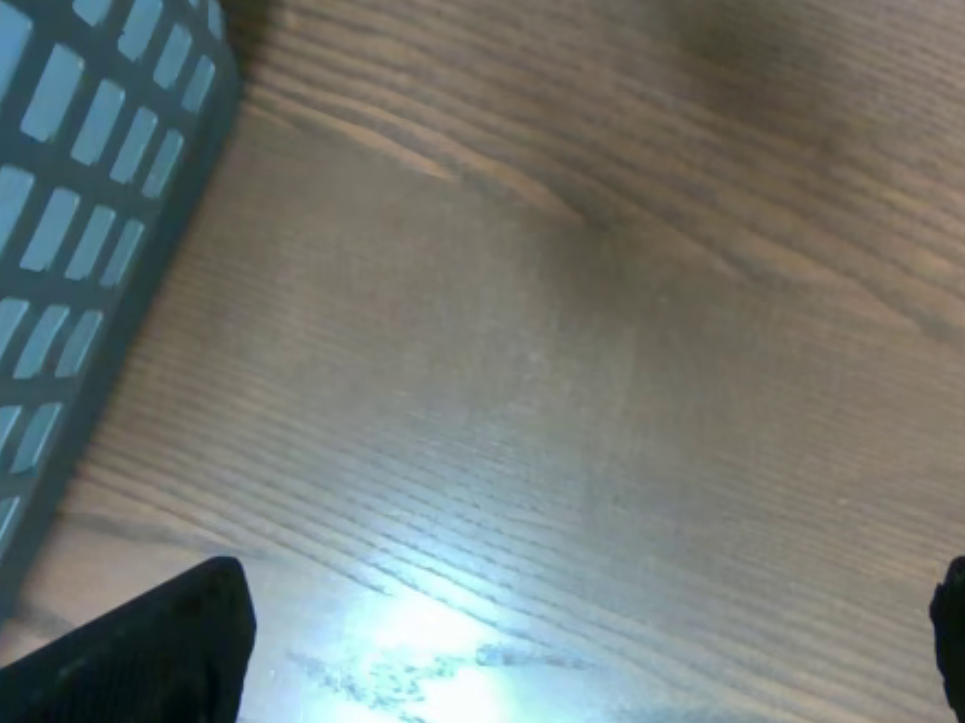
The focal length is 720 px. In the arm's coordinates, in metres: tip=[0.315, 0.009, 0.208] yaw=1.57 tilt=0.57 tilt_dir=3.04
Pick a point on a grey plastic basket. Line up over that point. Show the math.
Grey plastic basket: pixel (62, 86)
Going straight down, the gripper lands at: (552, 477)
Error right in the picture ≈ -0.141 m
Error up in the picture ≈ 0.117 m
Picture right, in the arm's axes = (cos(yaw), sin(yaw)) = (cos(1.57), sin(1.57)) = (0.001, 1.000)
Picture up, in the arm's axes = (-sin(yaw), cos(yaw)) = (-1.000, 0.001)
Move = error right · picture right + error up · picture up = -0.141 · (0.001, 1.000) + 0.117 · (-1.000, 0.001) = (-0.117, -0.141) m
Target = tip + move = (0.315, 0.009) + (-0.117, -0.141) = (0.198, -0.132) m
Distance to move = √((-0.117)² + (-0.141)²) = 0.183 m
Already lined up (within 0.02 m)? 0.183 ≥ 0.02, so no
